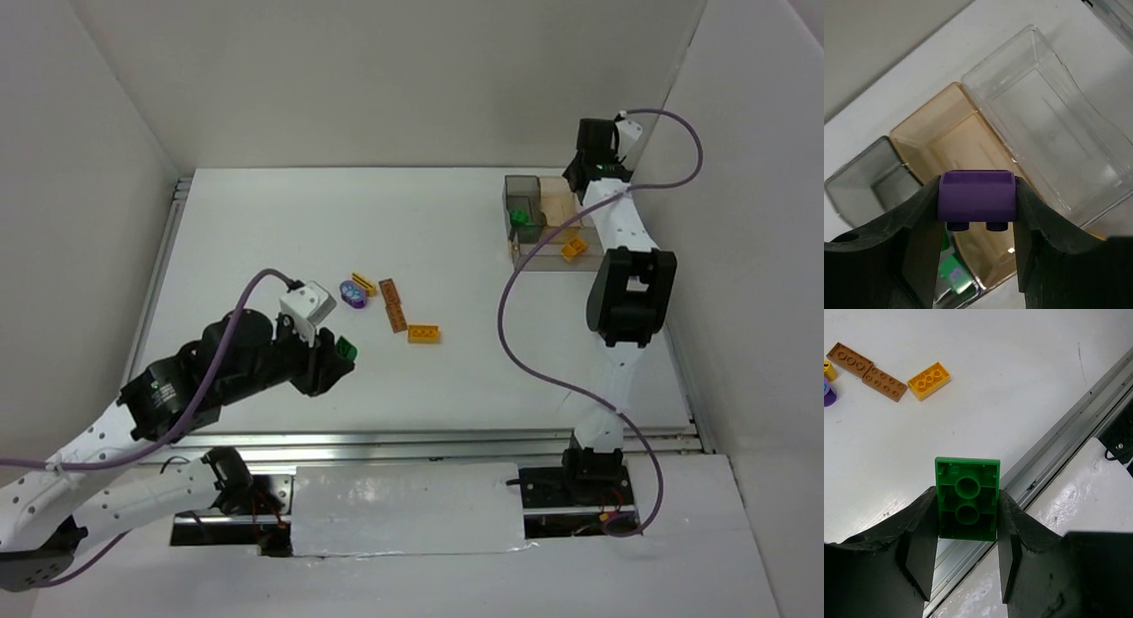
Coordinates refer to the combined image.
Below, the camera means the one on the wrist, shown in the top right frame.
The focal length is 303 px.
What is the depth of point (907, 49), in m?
0.351
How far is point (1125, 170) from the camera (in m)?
0.284
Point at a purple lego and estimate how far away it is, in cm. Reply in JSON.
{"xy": [976, 197], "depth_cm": 12.0}
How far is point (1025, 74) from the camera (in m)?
0.317
